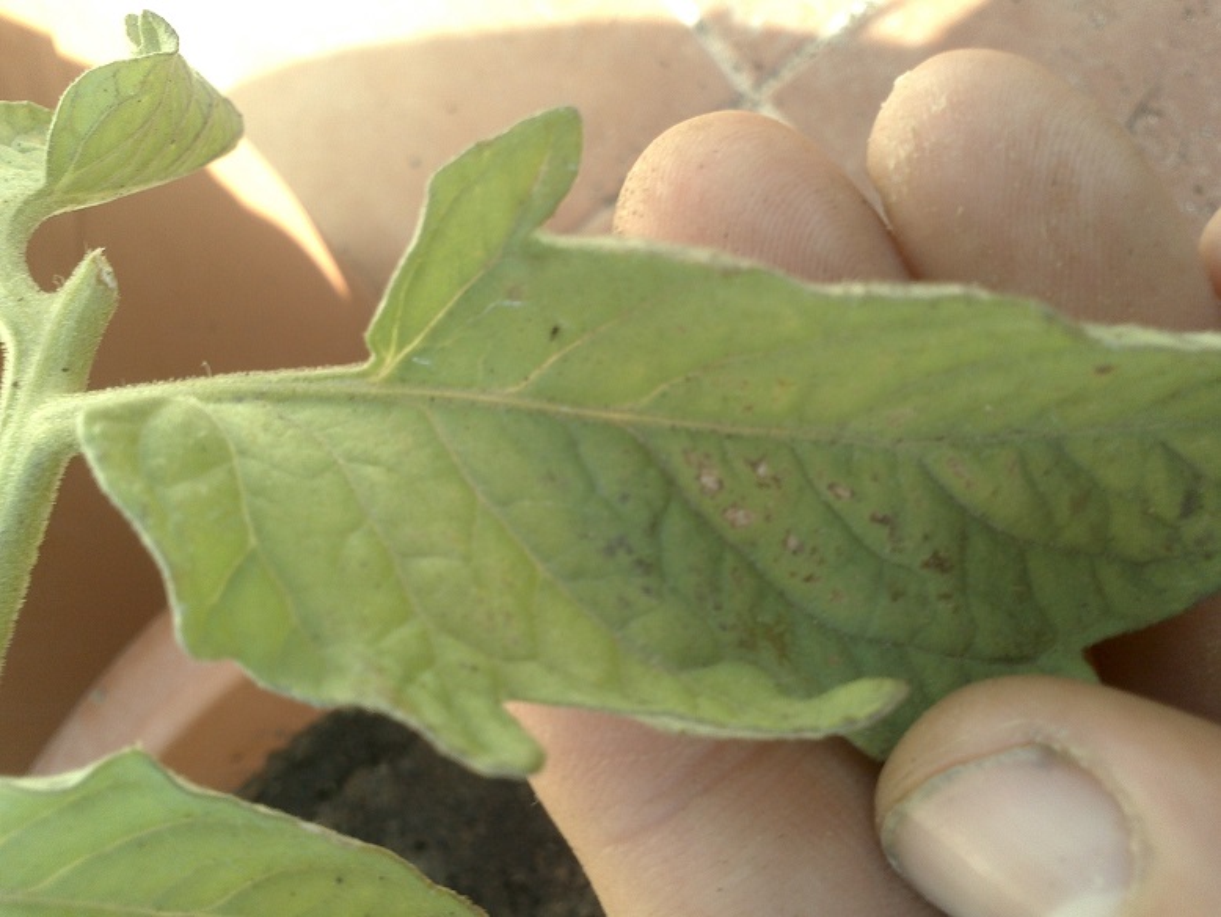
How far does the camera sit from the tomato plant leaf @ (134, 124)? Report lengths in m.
Roughly 0.110 m from the viewpoint.

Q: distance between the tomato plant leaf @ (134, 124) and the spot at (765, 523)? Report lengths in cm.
About 4.7 cm, straight-line.

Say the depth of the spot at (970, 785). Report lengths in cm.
Roughly 10.6 cm from the viewpoint.

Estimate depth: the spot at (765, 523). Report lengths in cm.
I'd say 10.2 cm.

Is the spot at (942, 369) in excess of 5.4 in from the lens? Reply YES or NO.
NO.

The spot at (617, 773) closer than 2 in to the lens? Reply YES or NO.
NO.

